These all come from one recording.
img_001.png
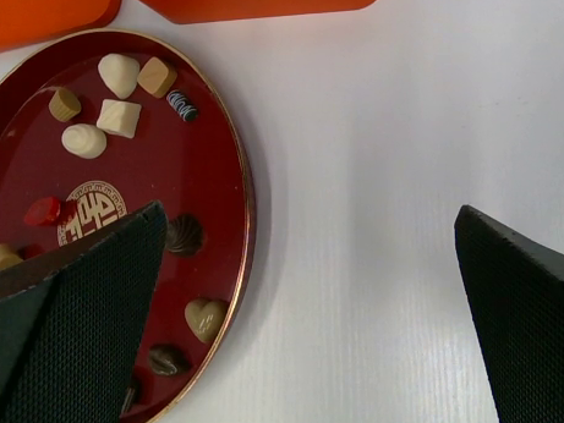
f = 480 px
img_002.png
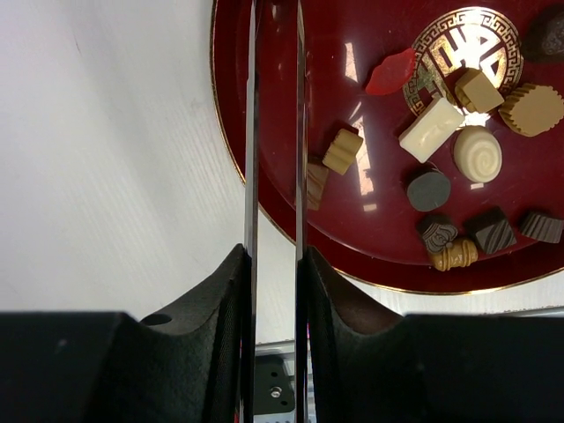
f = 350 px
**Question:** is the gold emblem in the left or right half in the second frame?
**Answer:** right

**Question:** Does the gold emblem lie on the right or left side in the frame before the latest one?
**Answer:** left

